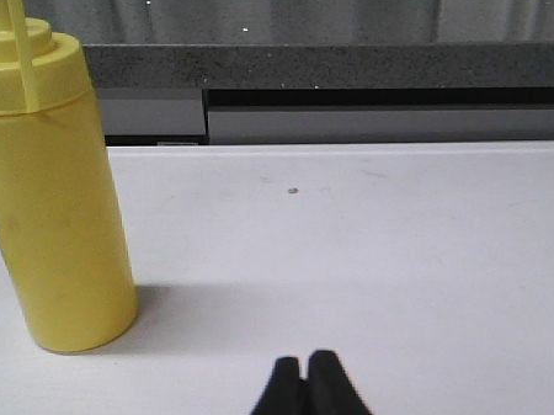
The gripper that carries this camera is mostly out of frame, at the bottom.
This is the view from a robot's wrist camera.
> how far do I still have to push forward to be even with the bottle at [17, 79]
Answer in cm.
16.6 cm
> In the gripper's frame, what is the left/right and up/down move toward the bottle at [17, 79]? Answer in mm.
left 126 mm, then up 42 mm
